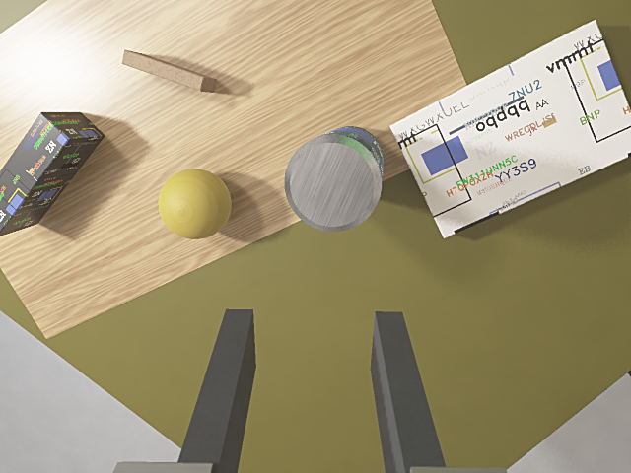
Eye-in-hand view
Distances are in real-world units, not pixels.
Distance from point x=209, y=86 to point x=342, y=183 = 6.9 inches
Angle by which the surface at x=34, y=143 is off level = 0°
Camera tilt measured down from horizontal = 73°
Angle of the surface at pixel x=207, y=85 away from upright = 1°
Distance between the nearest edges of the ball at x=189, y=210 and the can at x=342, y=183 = 2.8 inches
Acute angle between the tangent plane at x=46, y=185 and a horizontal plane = 90°
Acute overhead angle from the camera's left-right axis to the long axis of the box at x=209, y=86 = 18°
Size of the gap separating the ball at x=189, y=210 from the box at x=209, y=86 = 2.3 inches
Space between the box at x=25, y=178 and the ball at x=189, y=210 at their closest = 2.9 inches
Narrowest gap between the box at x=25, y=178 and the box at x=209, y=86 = 2.6 inches
